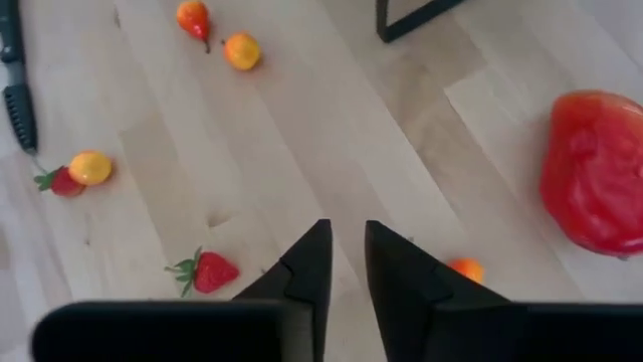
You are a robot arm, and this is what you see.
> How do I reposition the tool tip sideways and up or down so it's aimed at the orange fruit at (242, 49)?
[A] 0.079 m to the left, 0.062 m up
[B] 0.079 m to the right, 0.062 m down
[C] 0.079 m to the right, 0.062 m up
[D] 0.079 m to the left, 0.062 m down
A
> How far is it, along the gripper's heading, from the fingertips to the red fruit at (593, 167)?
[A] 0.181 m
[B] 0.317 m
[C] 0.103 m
C
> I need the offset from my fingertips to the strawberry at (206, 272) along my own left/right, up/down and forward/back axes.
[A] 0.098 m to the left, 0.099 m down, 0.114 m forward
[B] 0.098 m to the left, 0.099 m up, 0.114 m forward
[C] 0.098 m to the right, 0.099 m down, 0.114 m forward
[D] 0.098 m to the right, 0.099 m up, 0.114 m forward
A
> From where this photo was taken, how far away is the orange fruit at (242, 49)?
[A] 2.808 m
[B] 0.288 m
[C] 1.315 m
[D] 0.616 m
B
